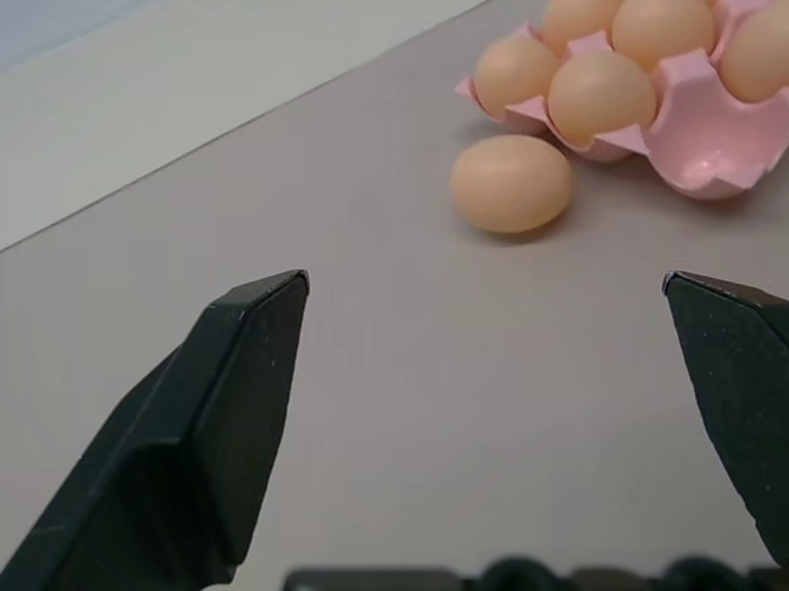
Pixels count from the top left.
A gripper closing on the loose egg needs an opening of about 5.0 centimeters.
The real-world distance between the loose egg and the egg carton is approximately 8.1 centimeters.
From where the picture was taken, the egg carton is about 21.3 centimeters away.
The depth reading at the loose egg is 21.0 centimeters.
